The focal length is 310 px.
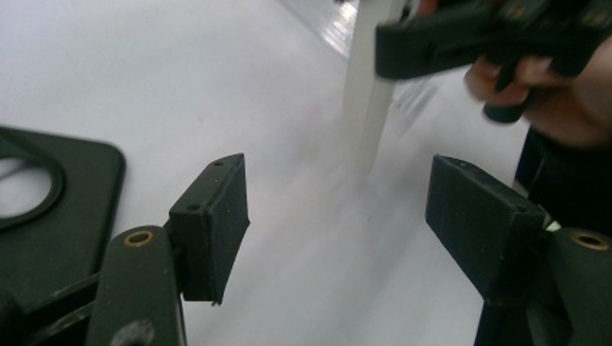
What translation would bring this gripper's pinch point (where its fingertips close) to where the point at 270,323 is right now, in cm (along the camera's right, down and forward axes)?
(-2.9, 8.1, 6.0)

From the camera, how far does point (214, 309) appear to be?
6.44 inches

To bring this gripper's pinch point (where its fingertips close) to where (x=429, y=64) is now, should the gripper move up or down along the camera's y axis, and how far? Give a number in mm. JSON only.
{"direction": "up", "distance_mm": 42}

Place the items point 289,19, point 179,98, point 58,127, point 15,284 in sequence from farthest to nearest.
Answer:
point 289,19 > point 179,98 > point 58,127 > point 15,284

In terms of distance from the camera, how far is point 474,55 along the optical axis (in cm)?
11.8

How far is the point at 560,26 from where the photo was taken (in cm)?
11.3

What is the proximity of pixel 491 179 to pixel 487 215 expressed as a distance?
1.2 cm

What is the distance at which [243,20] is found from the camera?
280 mm

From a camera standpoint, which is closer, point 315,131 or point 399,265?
point 399,265

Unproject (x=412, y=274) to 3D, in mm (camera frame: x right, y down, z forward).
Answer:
(78, 74, 229)

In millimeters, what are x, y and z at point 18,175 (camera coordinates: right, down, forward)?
(-143, 1, 154)

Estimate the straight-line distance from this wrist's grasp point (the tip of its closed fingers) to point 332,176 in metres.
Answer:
0.13

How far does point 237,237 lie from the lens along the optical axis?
0.09m

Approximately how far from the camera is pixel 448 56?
116mm

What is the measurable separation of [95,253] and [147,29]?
169 millimetres

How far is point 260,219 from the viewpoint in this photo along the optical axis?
0.649ft

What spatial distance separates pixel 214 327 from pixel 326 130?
165mm

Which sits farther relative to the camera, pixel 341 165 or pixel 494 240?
pixel 341 165

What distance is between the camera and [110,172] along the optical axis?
16.3 cm

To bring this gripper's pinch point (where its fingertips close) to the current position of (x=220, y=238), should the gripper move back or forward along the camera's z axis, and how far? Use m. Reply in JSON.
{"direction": "back", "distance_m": 0.034}

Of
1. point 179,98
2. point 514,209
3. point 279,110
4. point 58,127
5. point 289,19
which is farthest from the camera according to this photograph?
point 289,19

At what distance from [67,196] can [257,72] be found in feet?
0.53

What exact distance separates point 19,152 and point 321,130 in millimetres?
186

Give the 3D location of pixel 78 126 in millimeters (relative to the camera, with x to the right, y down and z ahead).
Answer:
(-130, -27, 178)

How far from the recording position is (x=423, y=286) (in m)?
0.23

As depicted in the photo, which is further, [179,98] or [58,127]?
[179,98]
